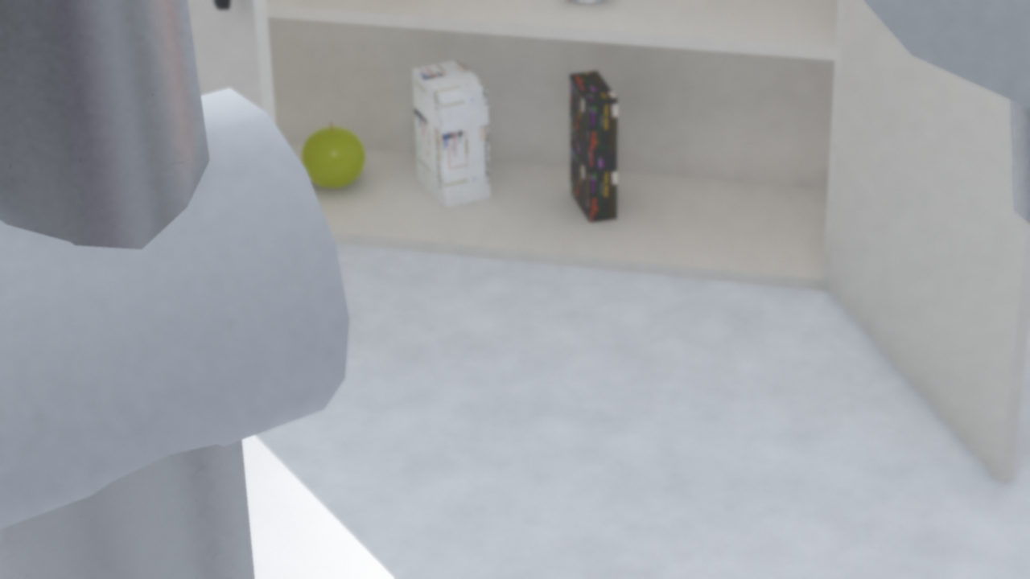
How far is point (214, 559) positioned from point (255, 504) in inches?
7.86

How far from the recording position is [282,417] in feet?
1.999

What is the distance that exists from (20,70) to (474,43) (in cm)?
236.9

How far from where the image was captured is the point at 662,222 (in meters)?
2.809

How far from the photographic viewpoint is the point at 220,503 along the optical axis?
61.0 centimetres

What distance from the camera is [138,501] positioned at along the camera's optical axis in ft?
1.943

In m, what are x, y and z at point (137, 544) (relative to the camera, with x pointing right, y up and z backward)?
(-0.099, -0.067, -0.598)

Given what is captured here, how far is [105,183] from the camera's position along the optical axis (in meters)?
0.552

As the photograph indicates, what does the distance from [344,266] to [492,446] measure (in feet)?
1.447

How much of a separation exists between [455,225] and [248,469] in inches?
78.04

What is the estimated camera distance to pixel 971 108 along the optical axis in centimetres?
225.1

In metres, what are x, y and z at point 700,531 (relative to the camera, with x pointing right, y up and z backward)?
(0.185, -0.242, -2.267)

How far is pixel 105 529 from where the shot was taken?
59.4 cm

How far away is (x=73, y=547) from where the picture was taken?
59.7 cm

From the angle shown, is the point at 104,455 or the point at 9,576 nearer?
the point at 104,455

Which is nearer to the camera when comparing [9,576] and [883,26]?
[9,576]

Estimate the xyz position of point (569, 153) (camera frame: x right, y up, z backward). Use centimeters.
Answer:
(7.0, 17.5, -293.5)

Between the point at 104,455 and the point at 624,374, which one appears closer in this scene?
the point at 104,455

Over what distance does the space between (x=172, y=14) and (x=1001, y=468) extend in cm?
187.3

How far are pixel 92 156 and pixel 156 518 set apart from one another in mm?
105

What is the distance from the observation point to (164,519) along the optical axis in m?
0.598

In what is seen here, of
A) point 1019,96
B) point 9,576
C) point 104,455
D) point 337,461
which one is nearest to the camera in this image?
point 1019,96

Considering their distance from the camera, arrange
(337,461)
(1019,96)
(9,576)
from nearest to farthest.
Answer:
(1019,96)
(9,576)
(337,461)
